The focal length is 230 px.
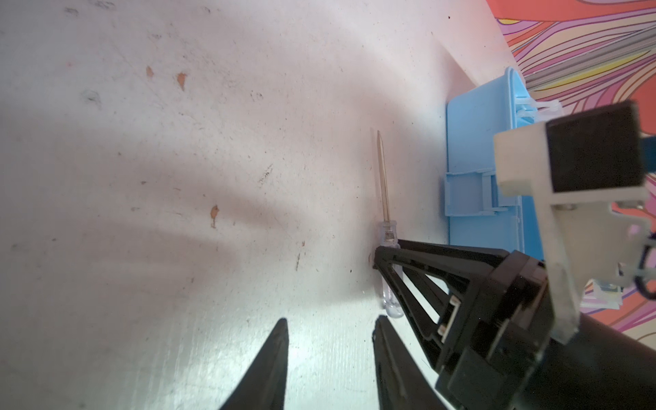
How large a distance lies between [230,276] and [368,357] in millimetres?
130

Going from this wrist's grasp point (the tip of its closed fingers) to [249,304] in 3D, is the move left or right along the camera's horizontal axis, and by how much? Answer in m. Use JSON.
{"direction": "left", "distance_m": 0.044}

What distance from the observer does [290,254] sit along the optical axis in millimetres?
144

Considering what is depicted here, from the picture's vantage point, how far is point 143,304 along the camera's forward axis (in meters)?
0.098

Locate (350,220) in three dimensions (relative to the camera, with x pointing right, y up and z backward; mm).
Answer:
(16, -14, -179)

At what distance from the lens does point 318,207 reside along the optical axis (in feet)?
0.528

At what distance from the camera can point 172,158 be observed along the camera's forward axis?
4.25 inches

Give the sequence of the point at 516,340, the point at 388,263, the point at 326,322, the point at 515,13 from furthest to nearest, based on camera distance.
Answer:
the point at 515,13
the point at 388,263
the point at 326,322
the point at 516,340

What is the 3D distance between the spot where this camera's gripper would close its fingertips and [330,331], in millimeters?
73

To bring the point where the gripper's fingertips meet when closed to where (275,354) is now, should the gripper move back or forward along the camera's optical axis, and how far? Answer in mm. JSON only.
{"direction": "back", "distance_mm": 22}

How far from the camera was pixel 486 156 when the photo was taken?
254 millimetres

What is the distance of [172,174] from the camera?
4.24 inches

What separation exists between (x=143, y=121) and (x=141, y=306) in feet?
0.248

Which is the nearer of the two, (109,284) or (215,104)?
(109,284)

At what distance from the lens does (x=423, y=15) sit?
28.1 centimetres

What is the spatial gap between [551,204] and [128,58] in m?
0.192

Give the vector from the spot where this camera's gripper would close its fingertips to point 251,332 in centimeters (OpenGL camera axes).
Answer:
(-4.2, -1.6, -3.1)

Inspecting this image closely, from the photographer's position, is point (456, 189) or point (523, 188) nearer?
point (523, 188)

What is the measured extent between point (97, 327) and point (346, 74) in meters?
0.202

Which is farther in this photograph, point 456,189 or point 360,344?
point 456,189

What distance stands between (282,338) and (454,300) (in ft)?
0.352

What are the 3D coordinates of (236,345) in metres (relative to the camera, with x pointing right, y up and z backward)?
(-0.049, -0.071, -0.120)

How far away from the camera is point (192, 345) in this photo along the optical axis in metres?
0.108

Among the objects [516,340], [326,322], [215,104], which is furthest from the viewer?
[326,322]

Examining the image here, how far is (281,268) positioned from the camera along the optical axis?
13.9 centimetres

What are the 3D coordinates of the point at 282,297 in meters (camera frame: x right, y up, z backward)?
(-0.029, -0.054, -0.139)

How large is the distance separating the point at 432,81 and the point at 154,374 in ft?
1.136
